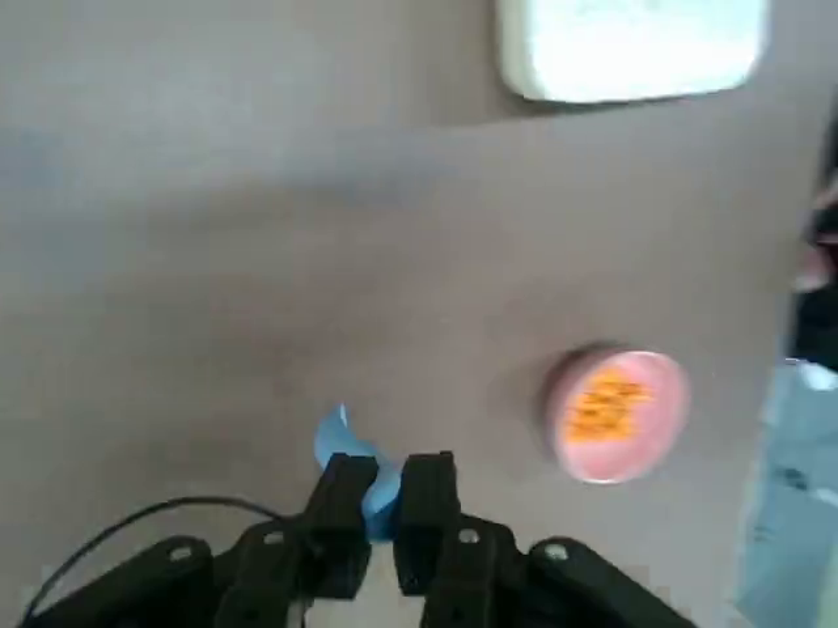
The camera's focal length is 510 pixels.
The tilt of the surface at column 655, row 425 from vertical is 18 deg.
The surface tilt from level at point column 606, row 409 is 12 deg.
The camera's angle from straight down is 28 deg.
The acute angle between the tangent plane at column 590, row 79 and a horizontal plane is 3 deg.
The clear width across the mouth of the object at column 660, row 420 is 12 cm.
